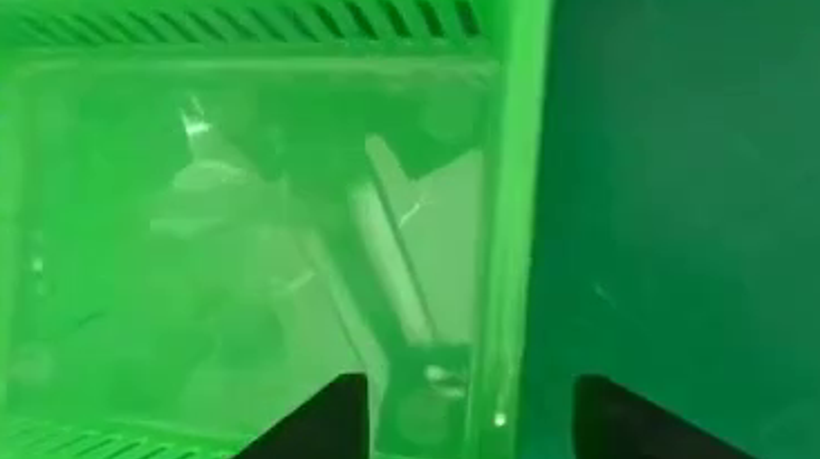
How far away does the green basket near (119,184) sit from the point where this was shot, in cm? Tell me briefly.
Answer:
16.3 cm or so.
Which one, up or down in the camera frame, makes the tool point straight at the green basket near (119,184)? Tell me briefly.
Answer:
Shift up, then it points at the green basket near (119,184).
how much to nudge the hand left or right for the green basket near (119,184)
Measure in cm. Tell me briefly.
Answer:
Around 7.5 cm left.
